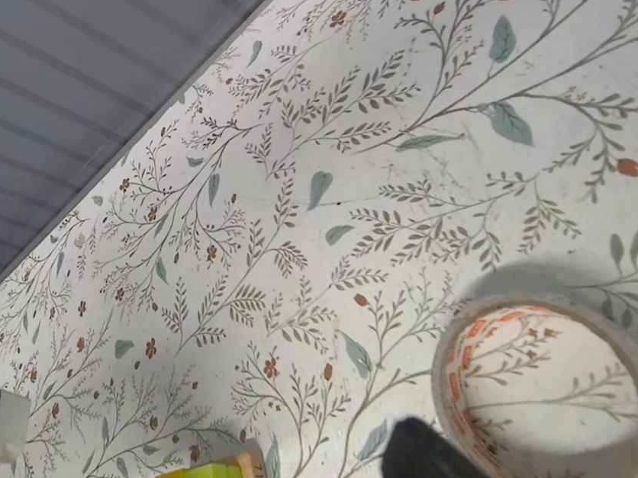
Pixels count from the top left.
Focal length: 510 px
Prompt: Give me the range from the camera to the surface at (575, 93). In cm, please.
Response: approximately 34.4 centimetres

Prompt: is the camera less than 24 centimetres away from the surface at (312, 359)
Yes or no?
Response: no

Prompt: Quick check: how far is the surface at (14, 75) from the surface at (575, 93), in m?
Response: approximately 0.500 metres

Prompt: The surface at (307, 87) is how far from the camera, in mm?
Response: approximately 456 millimetres

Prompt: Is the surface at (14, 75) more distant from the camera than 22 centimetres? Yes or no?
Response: yes

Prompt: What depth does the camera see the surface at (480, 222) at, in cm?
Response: approximately 35.5 centimetres

